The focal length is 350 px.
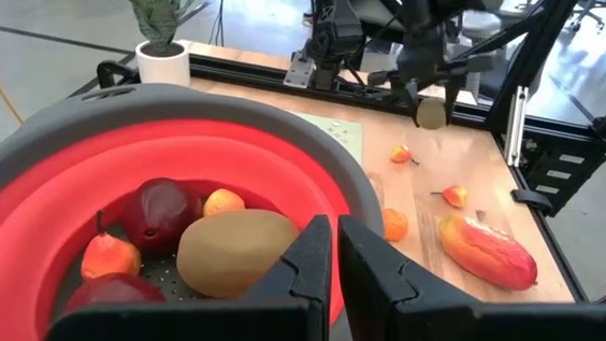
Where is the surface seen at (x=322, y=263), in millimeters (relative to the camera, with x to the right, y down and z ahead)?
(4, 19, 73)

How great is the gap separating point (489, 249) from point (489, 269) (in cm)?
2.4

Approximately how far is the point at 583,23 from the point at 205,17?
173.88 inches

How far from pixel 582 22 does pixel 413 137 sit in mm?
5023

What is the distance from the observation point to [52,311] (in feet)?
0.595

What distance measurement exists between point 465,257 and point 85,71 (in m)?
2.722

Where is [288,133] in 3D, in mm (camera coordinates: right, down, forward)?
(-9, -24, 227)

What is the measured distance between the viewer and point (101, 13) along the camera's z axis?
3.228 m

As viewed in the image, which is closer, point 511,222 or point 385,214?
point 385,214

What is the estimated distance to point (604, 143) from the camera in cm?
69.8

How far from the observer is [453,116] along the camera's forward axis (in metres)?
0.712

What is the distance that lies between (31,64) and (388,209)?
286.7 cm

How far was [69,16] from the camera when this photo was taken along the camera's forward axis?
306.4 centimetres

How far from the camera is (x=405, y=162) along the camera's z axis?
0.600m

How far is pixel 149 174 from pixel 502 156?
0.638 metres

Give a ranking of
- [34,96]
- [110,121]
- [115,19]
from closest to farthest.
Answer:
1. [110,121]
2. [34,96]
3. [115,19]

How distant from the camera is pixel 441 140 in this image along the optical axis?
2.198 feet

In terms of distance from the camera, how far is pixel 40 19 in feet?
9.665

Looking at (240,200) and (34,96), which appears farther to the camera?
(34,96)

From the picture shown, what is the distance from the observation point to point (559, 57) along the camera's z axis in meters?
3.670

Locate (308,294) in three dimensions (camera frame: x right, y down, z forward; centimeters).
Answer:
(0.1, 2.2, 6.1)

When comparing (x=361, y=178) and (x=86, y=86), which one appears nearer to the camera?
(x=361, y=178)

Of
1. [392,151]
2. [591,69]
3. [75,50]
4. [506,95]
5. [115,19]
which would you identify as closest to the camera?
[392,151]
